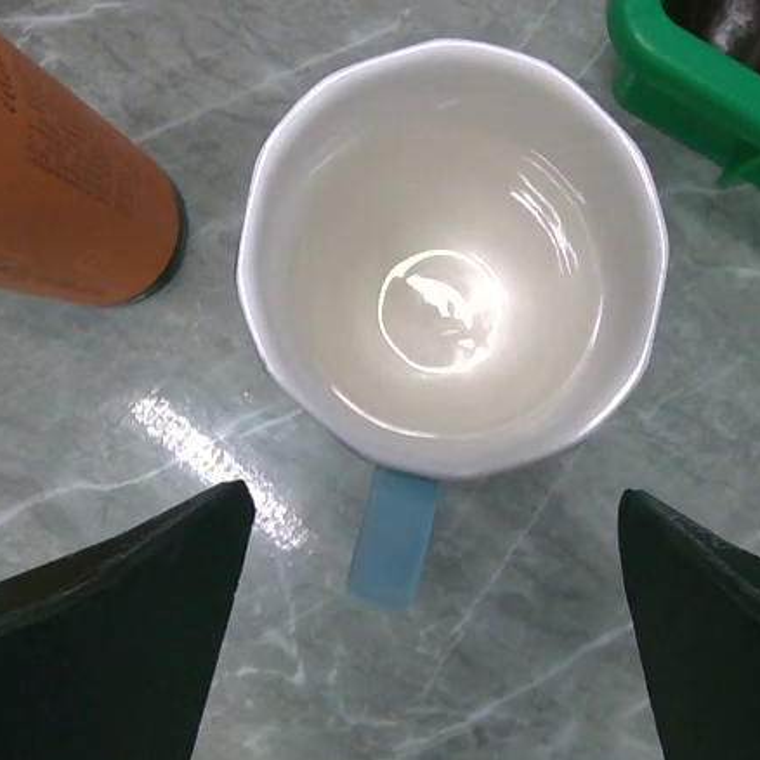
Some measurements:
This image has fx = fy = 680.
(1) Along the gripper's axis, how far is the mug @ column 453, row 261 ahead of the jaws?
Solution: 3.1cm.
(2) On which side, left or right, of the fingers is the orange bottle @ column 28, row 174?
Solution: Left.
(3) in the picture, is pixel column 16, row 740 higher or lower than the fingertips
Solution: Lower.
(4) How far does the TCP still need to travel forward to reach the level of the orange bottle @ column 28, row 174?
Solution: 4.5cm.
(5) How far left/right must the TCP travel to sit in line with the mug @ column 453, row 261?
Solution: Right by 0.4cm.
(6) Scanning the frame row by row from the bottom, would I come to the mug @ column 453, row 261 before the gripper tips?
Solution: No.
